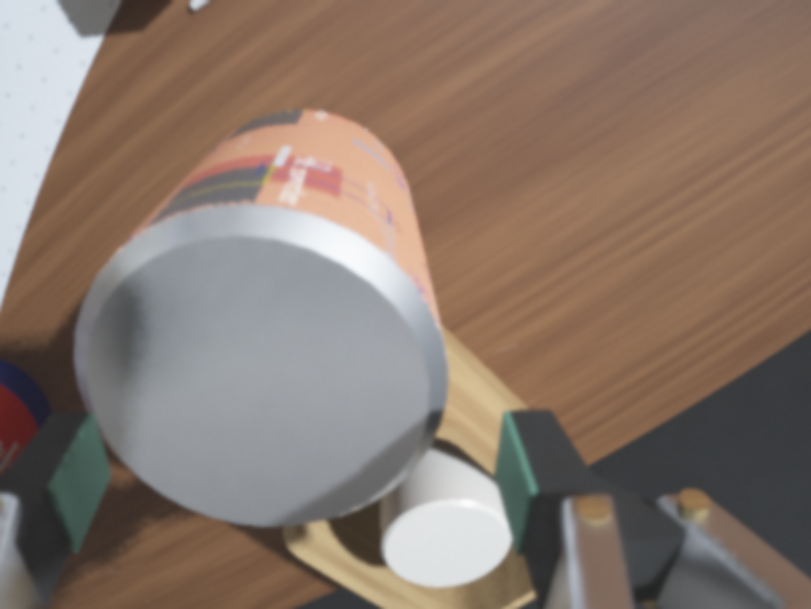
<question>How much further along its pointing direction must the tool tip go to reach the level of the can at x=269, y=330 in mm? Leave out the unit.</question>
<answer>14</answer>
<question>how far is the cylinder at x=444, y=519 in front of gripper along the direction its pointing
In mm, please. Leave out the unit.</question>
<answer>50</answer>
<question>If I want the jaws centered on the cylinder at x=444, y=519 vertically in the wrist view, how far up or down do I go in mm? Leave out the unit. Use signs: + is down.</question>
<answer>+66</answer>
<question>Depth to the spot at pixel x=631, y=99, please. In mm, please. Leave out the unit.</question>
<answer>186</answer>
